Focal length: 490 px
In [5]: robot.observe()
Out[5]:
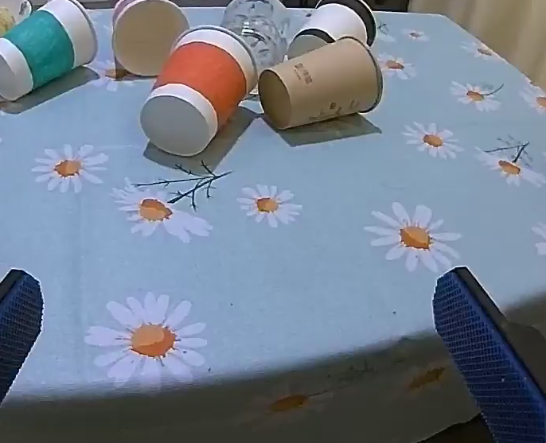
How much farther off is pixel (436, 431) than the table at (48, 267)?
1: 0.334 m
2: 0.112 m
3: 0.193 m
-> 3
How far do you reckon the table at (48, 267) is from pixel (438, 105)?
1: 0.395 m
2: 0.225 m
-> 1
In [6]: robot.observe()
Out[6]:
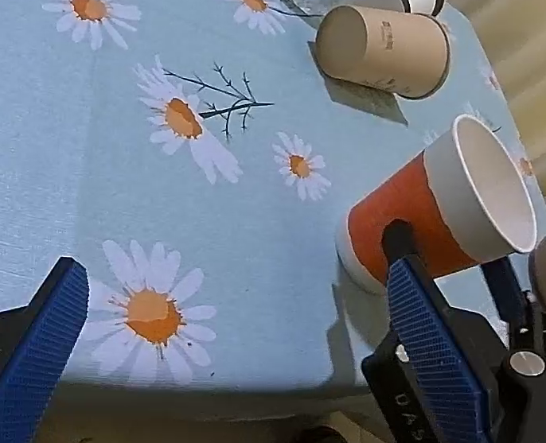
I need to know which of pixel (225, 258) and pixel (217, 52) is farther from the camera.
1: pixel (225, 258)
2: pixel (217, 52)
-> 2
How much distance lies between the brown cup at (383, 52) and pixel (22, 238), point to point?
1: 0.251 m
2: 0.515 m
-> 1
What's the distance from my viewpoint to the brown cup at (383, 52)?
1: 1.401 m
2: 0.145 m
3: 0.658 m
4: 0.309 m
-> 4
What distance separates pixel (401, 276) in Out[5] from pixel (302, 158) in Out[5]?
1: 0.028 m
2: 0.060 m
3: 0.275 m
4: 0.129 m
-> 4
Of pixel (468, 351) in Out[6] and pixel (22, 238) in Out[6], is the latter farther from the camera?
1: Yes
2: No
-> 1
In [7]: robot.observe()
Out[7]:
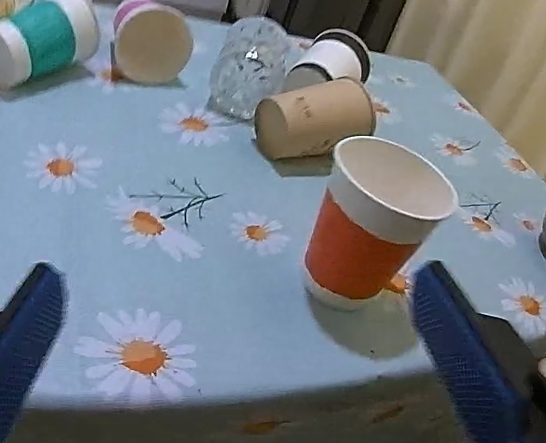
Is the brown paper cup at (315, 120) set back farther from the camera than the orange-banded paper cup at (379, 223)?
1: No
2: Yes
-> 2
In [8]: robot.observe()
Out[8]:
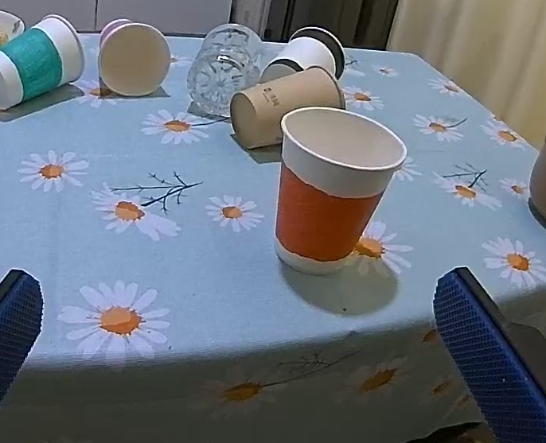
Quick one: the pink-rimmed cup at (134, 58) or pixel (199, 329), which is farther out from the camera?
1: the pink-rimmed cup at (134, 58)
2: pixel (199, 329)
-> 1
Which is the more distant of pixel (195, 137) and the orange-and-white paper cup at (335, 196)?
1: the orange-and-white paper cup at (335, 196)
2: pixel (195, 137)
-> 2
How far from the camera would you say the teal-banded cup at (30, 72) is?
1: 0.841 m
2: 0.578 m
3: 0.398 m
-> 3
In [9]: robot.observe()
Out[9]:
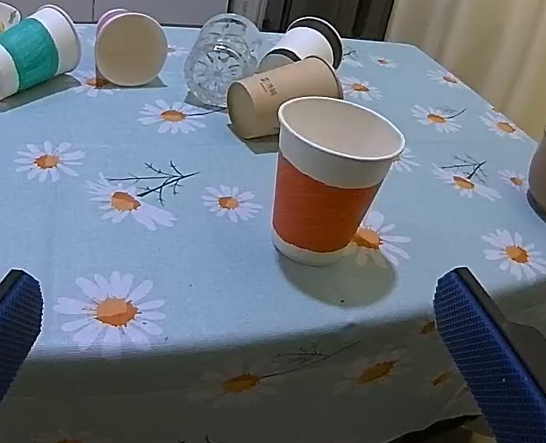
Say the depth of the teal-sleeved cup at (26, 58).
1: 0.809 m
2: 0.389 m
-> 2
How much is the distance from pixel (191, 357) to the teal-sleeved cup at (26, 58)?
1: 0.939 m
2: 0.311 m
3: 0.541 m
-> 2
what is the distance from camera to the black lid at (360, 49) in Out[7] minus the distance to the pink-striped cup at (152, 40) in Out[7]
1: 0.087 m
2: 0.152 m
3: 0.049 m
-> 1
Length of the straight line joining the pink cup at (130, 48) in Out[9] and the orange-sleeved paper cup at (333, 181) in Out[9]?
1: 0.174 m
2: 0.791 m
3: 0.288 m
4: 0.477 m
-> 3
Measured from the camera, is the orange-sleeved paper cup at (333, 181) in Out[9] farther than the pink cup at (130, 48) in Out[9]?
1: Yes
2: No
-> 2
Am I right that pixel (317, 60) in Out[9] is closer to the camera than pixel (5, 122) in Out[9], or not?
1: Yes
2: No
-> 2
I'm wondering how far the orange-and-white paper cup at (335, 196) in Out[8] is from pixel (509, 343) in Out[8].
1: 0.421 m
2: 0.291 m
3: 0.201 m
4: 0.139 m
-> 3
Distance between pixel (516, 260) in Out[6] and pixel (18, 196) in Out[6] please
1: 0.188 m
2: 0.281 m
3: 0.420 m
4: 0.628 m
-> 3
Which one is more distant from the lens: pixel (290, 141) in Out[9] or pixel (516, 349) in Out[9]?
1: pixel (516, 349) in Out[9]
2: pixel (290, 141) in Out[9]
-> 2
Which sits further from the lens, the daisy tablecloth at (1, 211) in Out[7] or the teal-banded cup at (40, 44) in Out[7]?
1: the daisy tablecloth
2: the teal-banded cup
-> 2
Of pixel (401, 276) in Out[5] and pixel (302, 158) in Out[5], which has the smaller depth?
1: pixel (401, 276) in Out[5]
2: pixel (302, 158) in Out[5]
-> 1
